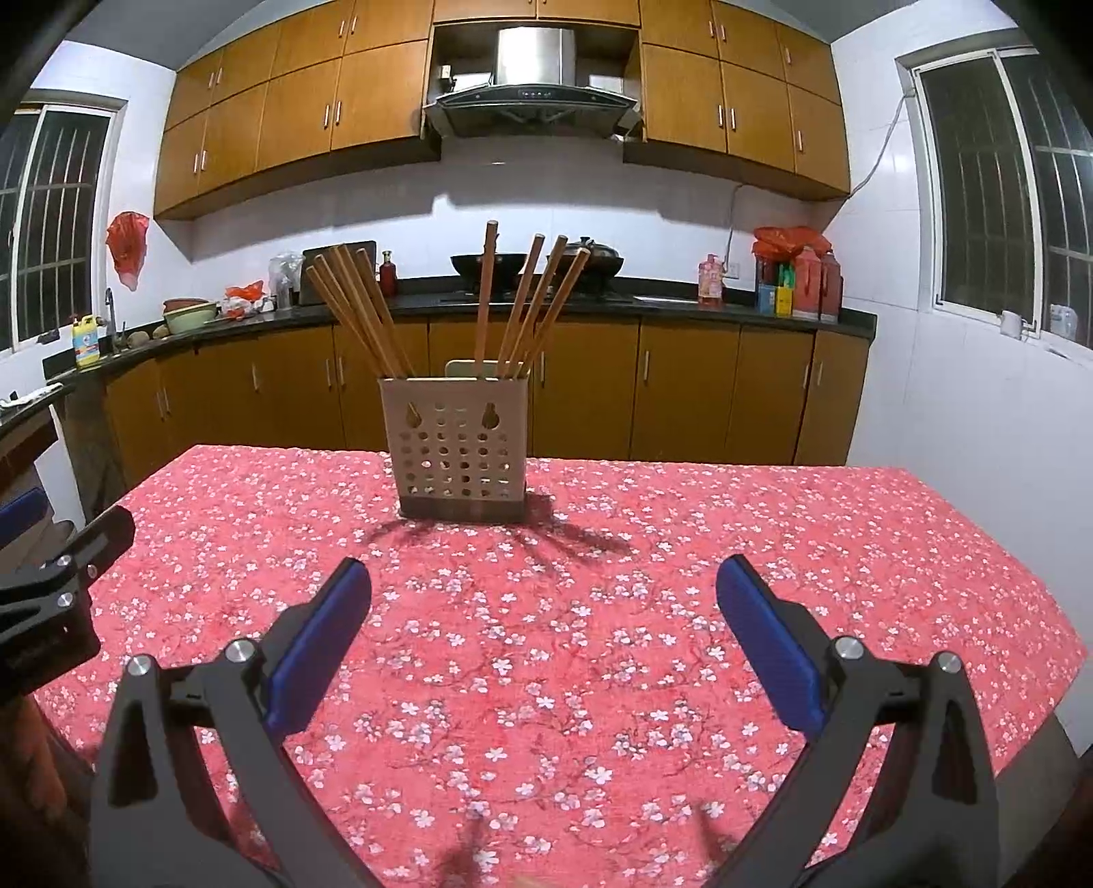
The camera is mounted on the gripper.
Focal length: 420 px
Looking at the picture, what's the actual width of the perforated holder located at (457, 433)?
Answer: Approx. 126mm
What's nearer the camera in this picture, the perforated holder located at (457, 433) or the range hood located at (533, 97)?
Answer: The perforated holder
